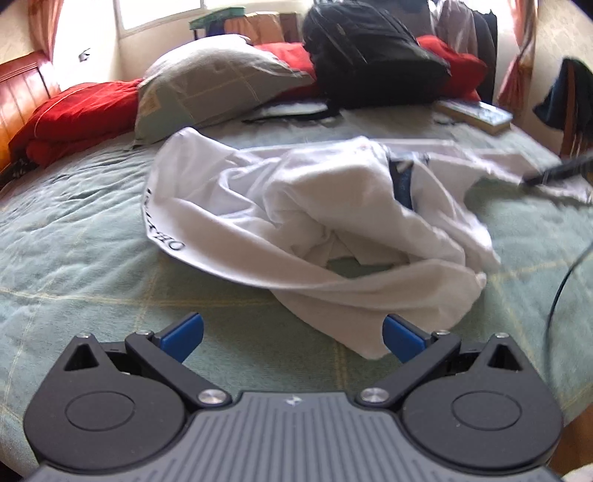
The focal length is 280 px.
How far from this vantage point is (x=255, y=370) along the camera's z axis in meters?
0.168

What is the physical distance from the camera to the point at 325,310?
198mm

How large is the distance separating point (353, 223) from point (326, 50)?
22.48 inches

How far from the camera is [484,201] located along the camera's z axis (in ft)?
0.960

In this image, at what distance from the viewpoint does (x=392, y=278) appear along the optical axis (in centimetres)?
17.1

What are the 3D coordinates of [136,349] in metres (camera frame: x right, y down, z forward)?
(-0.052, 0.033, 0.077)

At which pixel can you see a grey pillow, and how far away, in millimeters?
[215,85], 547 millimeters

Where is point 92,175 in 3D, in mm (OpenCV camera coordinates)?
(-424, -158, 454)

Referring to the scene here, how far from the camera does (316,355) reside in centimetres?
17.4

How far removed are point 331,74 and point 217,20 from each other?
1407 millimetres

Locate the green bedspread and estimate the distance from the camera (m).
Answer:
(74,241), 0.286 m

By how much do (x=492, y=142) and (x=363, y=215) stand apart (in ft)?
1.777

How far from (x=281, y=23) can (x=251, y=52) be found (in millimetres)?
1186

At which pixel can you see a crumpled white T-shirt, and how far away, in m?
(297,208), 0.213 m

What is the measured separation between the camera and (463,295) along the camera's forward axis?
0.561 feet

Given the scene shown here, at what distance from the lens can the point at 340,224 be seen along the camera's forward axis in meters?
0.195

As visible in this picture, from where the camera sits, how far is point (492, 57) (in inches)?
47.00

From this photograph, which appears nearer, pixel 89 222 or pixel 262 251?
pixel 262 251

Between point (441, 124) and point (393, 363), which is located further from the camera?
point (441, 124)

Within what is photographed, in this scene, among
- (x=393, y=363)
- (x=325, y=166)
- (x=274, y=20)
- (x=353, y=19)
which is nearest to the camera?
(x=393, y=363)
